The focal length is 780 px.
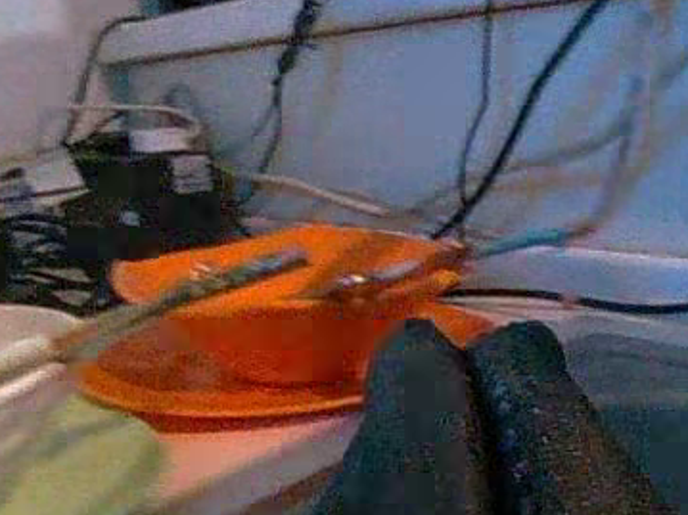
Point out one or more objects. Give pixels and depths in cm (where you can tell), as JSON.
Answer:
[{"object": "orange bowl", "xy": [290, 291]}, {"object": "orange plate", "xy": [177, 381], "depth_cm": 40.6}]

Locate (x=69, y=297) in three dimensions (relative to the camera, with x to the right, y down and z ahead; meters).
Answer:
(-0.208, 0.032, 0.603)

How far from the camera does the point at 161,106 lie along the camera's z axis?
78.9cm

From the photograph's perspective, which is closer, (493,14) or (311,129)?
(493,14)

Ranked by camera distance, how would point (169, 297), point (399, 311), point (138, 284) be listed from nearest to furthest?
1. point (169, 297)
2. point (399, 311)
3. point (138, 284)

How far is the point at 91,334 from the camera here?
267mm

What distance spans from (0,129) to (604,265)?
625 millimetres

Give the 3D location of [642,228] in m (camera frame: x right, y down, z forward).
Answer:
(0.186, -0.018, 0.469)

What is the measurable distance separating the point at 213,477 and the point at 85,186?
46.6 cm

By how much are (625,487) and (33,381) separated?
21.6 cm

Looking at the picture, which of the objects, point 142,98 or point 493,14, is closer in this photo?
point 493,14

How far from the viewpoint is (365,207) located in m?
0.614

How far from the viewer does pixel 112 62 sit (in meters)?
0.867

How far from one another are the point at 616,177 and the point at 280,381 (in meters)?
0.244

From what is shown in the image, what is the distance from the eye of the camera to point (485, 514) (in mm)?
64

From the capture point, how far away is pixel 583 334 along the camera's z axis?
1.446ft

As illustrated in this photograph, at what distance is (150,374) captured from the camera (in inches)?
16.32

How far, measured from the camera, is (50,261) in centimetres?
70.1
